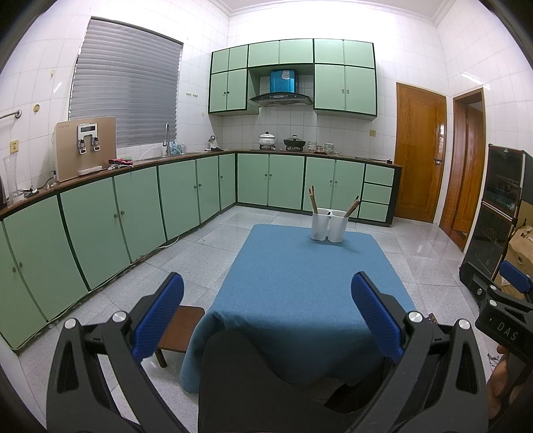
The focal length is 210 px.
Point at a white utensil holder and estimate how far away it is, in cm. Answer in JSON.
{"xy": [320, 220], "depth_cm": 82.4}
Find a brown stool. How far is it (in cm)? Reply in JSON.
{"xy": [176, 337], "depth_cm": 63.8}
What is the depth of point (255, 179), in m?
2.73
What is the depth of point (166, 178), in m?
1.59
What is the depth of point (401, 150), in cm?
237.8
